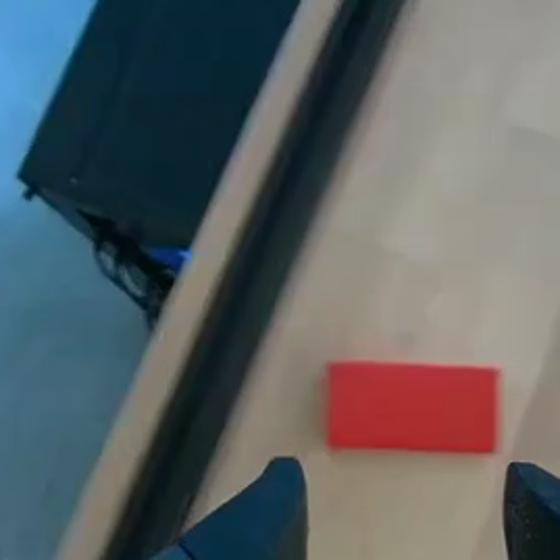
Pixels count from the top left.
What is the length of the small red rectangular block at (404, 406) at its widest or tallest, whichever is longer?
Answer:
Approx. 0.059 m
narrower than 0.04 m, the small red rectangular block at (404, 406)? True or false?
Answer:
True
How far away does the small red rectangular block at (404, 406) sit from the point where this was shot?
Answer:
Approx. 0.234 m
